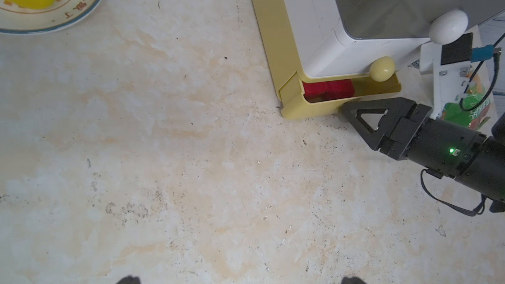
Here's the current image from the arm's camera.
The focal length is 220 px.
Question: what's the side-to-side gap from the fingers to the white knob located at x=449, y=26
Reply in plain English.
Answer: In the left-right direction, the white knob located at x=449, y=26 is displaced from the claw by 0.205 metres right.

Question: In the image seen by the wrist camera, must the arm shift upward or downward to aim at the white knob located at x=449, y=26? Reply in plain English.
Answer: In image space, the end effector points at the white knob located at x=449, y=26 after moving up.

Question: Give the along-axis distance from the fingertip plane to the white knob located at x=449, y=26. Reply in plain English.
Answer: Only counting the approach direction, the white knob located at x=449, y=26 is forward of the fingertip plane by 0.175 metres.

